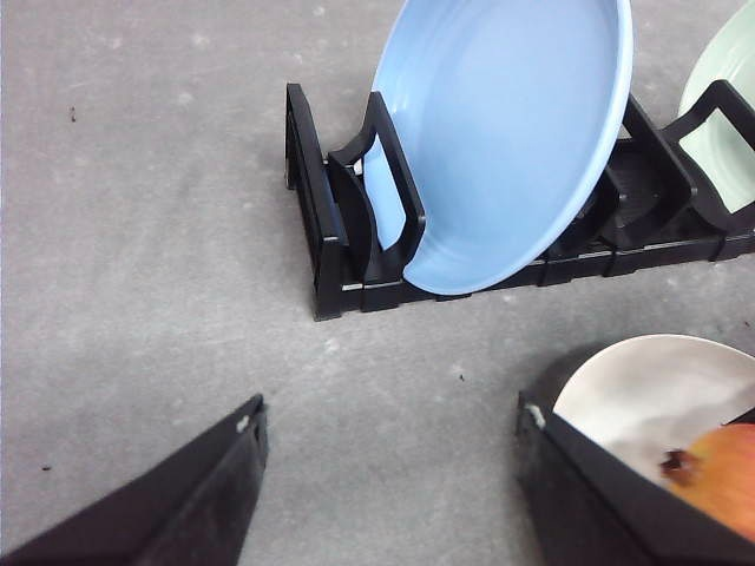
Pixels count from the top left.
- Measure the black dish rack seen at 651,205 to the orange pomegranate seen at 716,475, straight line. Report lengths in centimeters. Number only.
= 19.5
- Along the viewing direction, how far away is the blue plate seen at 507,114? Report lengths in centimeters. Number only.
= 29.5
